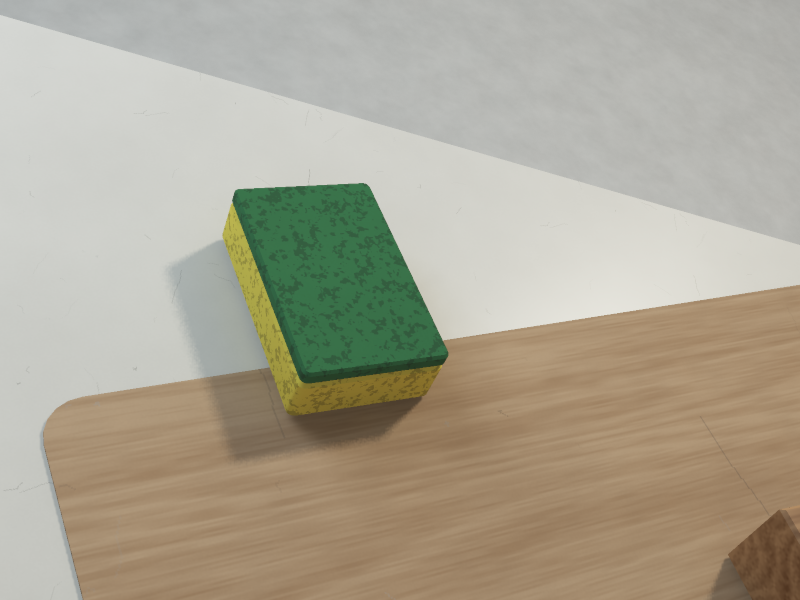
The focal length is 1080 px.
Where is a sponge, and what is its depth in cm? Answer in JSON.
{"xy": [331, 297], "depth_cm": 38.5}
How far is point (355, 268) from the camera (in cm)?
39.8
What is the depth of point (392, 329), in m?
0.38
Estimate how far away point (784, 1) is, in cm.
231.6
